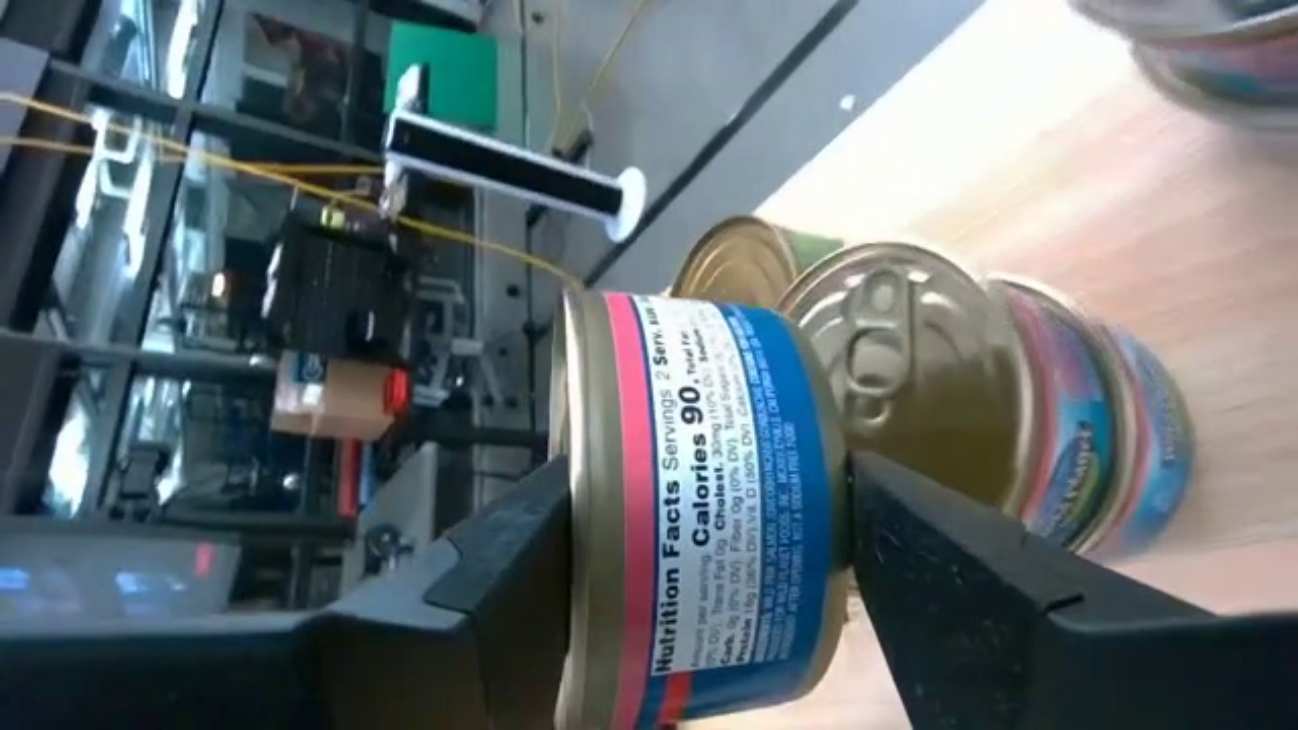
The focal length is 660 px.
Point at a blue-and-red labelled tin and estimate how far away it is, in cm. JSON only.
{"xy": [1150, 487], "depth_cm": 15.8}
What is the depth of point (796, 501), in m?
0.09
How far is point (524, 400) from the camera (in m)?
3.46
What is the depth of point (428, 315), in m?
3.35
